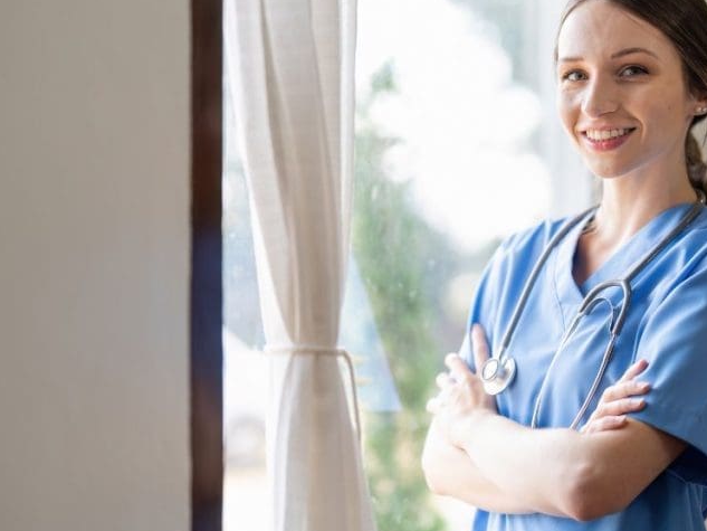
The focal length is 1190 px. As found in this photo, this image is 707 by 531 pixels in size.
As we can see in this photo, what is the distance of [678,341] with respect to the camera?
45.4 inches

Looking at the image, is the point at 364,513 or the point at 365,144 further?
the point at 365,144

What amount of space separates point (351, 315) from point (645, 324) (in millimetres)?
640

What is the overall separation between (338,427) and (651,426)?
372mm

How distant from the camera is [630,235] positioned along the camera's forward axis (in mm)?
1328

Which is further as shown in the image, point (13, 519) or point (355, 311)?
point (355, 311)

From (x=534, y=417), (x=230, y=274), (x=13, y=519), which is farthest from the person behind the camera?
(x=230, y=274)

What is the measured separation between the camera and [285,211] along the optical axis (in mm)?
1324

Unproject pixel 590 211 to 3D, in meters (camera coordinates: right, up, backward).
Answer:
(0.28, 0.06, -1.42)

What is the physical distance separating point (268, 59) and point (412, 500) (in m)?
0.93

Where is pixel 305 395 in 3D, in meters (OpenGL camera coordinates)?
(-0.05, -0.15, -1.33)

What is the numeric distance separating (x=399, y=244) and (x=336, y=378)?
0.63 metres

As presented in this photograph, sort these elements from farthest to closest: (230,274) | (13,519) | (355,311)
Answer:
(355,311) > (230,274) > (13,519)

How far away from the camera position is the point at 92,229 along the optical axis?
114 centimetres

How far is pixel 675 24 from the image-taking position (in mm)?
1247

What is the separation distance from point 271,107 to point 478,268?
3.08 ft

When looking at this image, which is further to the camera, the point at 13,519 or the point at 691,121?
the point at 691,121

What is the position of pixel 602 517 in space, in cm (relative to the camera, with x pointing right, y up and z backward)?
(25, -25, -118)

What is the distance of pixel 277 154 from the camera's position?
1317 millimetres

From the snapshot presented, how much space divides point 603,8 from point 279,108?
0.37m

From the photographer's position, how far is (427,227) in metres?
2.03

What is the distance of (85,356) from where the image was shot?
1.13 m

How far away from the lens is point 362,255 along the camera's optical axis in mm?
1839
